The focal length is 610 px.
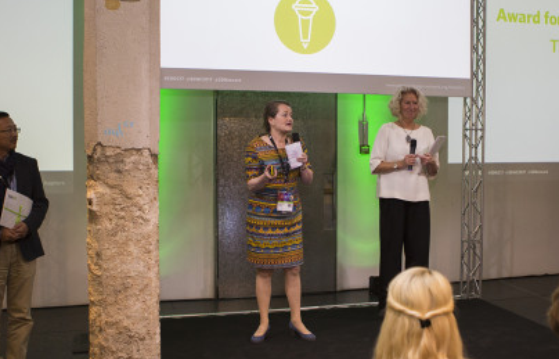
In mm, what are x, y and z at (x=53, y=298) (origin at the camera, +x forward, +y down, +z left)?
(5279, 992, 1883)

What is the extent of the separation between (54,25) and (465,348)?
3.91m

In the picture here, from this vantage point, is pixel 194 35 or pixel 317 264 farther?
pixel 317 264

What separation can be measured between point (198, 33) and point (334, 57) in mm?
1035

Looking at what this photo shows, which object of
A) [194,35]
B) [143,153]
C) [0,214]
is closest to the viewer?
[143,153]

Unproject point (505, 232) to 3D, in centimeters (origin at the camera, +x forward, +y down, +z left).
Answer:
(606, 54, -232)

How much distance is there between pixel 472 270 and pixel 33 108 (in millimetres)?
3917

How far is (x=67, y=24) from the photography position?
4956 mm

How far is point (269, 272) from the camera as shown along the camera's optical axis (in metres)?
3.97

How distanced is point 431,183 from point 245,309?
7.12 feet

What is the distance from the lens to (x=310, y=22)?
4596mm

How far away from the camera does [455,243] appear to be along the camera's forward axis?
19.2 ft

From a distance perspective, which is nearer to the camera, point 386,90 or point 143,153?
point 143,153

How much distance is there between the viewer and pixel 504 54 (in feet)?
18.8

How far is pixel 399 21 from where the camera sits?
4726mm

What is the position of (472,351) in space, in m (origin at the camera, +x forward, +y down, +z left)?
(3.73, 1.07, -1.21)

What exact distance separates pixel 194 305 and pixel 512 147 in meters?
3.28

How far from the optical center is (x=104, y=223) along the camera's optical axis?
256 cm

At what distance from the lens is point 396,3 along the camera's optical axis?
4.72m

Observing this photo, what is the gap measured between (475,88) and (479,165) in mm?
844

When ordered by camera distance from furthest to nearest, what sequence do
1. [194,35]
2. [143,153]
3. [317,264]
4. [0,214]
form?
[317,264], [194,35], [0,214], [143,153]

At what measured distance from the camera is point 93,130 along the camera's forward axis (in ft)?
8.38

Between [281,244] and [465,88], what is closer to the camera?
[281,244]
